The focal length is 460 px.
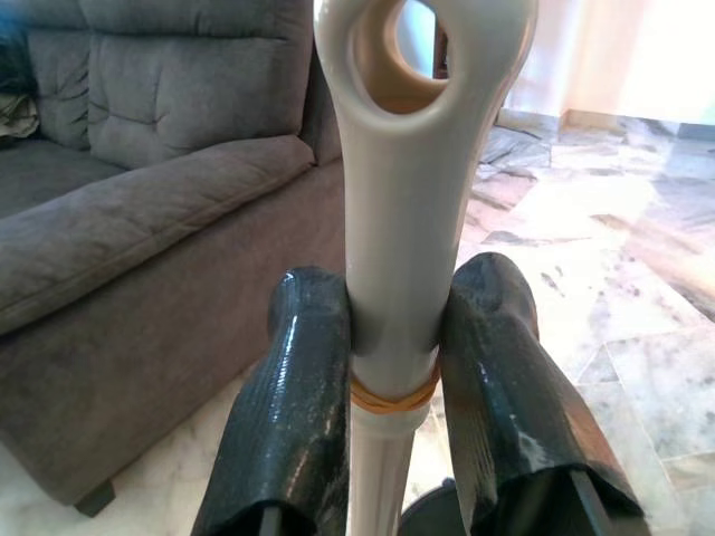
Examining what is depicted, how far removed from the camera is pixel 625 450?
87.4 centimetres

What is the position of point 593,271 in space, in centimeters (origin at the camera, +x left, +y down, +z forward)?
(-69.7, 2.4, 134.8)

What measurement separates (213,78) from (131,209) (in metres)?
0.33

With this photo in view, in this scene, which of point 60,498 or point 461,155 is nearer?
point 461,155

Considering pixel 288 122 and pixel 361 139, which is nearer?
pixel 361 139

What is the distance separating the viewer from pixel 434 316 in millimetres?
89

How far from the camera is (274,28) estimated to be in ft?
2.72

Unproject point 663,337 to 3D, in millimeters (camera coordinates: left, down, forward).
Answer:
(-745, 182, 1111)

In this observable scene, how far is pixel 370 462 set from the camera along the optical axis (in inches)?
4.69

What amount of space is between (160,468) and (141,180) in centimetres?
55.8

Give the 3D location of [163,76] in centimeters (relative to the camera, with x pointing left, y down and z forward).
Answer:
(41.1, -39.6, 96.5)

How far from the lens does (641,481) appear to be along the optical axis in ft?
2.70

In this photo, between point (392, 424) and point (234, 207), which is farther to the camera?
point (234, 207)

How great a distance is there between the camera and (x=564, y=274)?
1.35 metres

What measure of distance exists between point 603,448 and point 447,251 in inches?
1.45

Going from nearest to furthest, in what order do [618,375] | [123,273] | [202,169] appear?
[123,273]
[202,169]
[618,375]

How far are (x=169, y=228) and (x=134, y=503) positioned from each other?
1.738 ft

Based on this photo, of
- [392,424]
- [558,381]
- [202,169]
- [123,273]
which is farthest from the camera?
[202,169]

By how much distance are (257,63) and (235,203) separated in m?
0.27

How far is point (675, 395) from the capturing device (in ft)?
3.18

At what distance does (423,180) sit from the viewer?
0.07 meters

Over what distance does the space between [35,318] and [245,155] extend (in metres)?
0.43

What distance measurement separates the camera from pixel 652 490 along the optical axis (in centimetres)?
80.9
